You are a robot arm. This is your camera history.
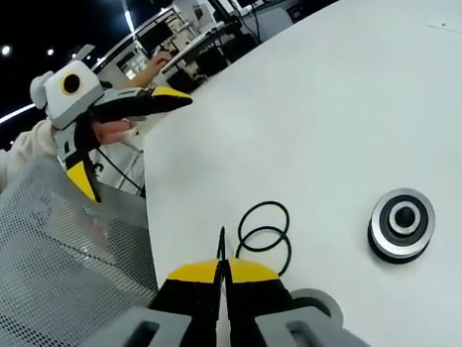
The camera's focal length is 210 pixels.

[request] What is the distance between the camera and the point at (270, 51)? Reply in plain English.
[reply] It's roughly 44.4 cm from the lens.
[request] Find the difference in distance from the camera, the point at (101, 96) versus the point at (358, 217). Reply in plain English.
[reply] Around 10.2 cm deeper.
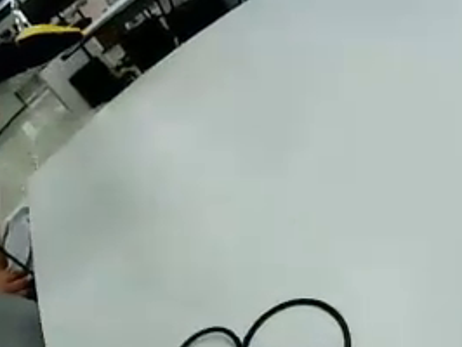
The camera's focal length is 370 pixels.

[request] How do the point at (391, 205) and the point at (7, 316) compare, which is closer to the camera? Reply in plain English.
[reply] The point at (391, 205), by the look of it.
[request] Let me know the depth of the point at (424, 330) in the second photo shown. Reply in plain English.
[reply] The point at (424, 330) in the second photo shown sits about 10.2 cm away.
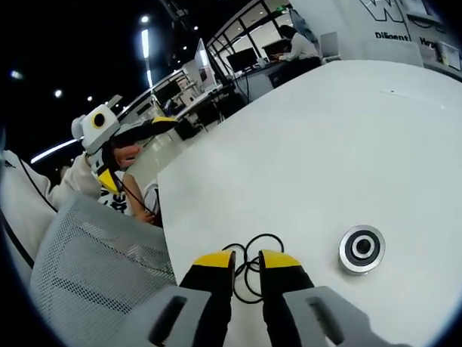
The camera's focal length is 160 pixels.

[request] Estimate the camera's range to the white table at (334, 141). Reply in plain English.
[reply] The camera is 20.7 cm from the white table at (334, 141).
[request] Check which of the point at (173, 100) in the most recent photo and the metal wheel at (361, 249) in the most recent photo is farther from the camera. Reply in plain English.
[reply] The point at (173, 100) in the most recent photo sits farther back.
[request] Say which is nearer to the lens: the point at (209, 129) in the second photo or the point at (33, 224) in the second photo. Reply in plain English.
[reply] The point at (209, 129) in the second photo is in front.
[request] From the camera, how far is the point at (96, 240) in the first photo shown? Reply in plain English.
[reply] 19.0 cm or so.
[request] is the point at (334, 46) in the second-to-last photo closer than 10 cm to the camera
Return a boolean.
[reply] false
